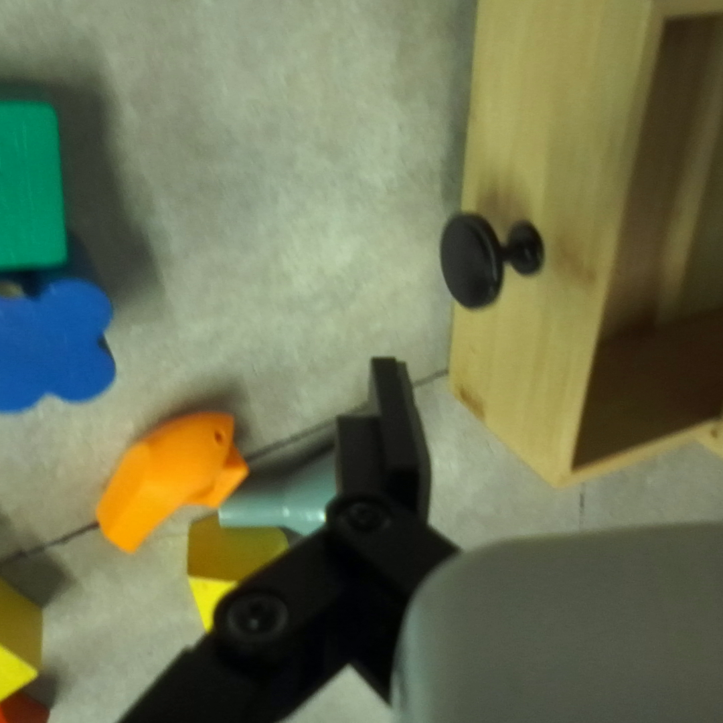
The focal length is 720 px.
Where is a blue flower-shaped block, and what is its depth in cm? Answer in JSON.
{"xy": [35, 314], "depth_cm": 18.3}
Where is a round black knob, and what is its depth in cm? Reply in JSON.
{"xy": [472, 254], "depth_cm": 21.9}
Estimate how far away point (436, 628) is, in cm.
7.4
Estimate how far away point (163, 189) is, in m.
0.22
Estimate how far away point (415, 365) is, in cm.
30.1
